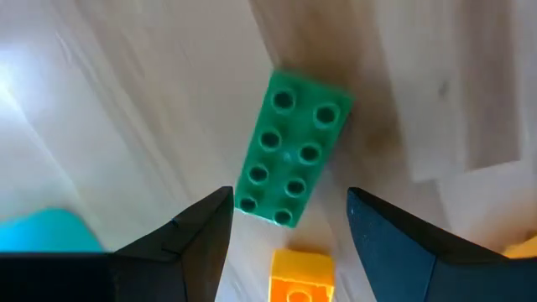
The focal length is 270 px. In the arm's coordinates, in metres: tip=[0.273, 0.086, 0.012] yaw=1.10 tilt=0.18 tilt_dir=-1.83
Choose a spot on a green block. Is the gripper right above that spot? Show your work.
Green block: pixel (306, 106)
Where the gripper would land: (296, 196)
Offset right in the picture ≈ 0.003 m
Offset up in the picture ≈ 0.038 m
Picture right, in the arm's axes = (cos(yaw), sin(yaw)) = (cos(1.10), sin(1.10)) = (0.454, 0.891)
Picture up, in the arm's axes = (-sin(yaw), cos(yaw)) = (-0.891, 0.454)
Move = offset right × picture right + offset up × picture up = 0.003 × (0.454, 0.891) + 0.038 × (-0.891, 0.454) = (-0.032, 0.020) m
Target = tip + move = (0.273, 0.086) + (-0.032, 0.020) = (0.241, 0.106) m
Length of the move = √((-0.032)² + 0.020²) = 0.038 m
Lined up (within 0.02 m)? 0.038 ≥ 0.02, so no
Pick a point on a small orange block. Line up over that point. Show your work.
Small orange block: pixel (303, 269)
Where the gripper would land: (296, 196)
Offset right in the picture ≈ 0.004 m
Offset up in the picture ≈ -0.046 m
Picture right, in the arm's axes = (cos(yaw), sin(yaw)) = (cos(1.10), sin(1.10)) = (0.454, 0.891)
Picture up, in the arm's axes = (-sin(yaw), cos(yaw)) = (-0.891, 0.454)
Move = offset right × picture right + offset up × picture up = 0.004 × (0.454, 0.891) + (-0.046) × (-0.891, 0.454) = (0.043, -0.017) m
Target = tip + move = (0.273, 0.086) + (0.043, -0.017) = (0.316, 0.069) m
Length of the move = √(0.043² + (-0.017)²) = 0.046 m
Lined up already (within 0.02 m)? 0.046 ≥ 0.02, so no
